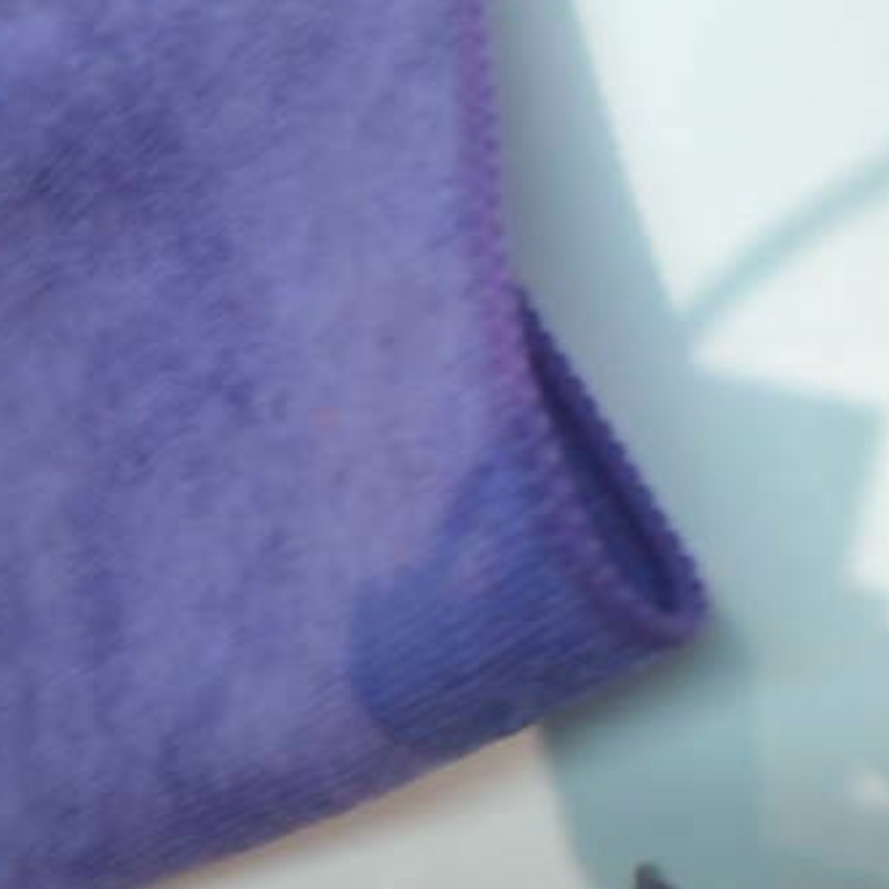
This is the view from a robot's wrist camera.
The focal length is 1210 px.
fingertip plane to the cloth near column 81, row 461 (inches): 3.7
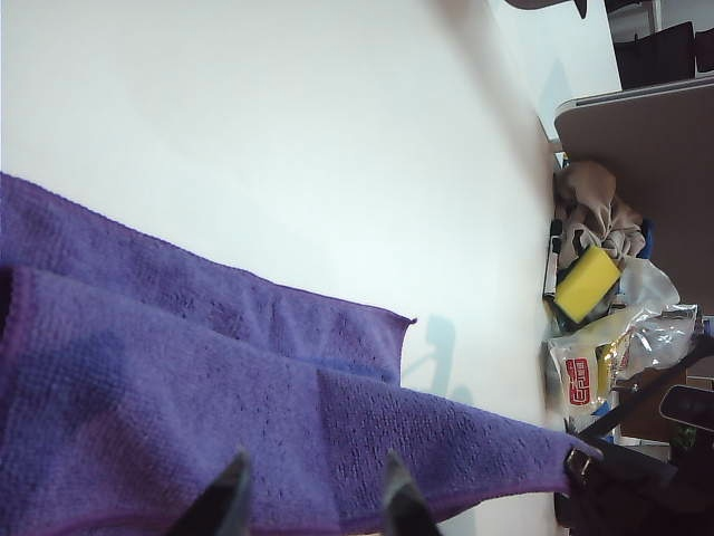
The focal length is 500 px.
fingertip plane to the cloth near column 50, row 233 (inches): 3.4
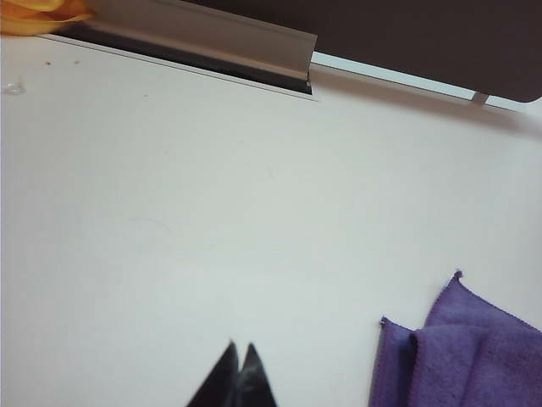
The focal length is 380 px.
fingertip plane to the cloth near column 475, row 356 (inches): 4.0
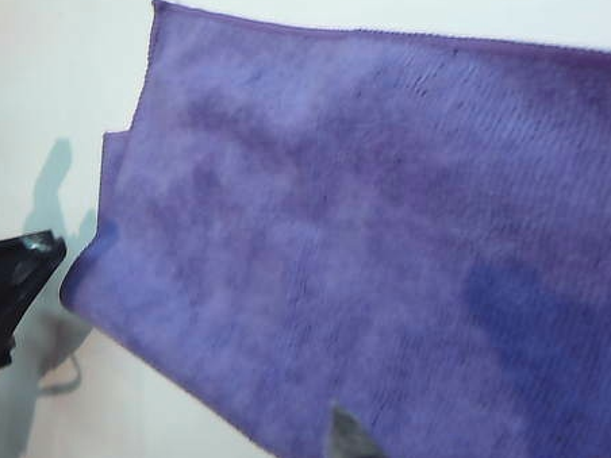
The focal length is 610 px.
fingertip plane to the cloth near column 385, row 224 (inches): 4.4
